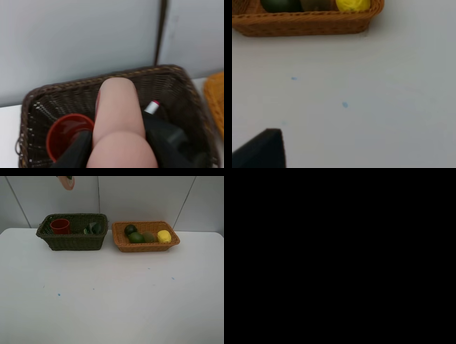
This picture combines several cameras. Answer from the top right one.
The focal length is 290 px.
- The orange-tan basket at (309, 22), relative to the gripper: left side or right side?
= left
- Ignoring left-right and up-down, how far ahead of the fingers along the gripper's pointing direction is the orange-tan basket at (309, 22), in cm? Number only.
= 33.8
